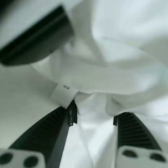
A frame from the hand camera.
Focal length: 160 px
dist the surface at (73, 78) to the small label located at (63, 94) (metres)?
0.017 m
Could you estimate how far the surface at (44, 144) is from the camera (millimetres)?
102 mm
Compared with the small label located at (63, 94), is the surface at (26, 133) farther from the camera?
no
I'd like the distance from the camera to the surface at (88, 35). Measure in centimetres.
12.0 cm
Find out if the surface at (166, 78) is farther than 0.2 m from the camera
no
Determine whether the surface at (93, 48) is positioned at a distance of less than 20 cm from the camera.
yes
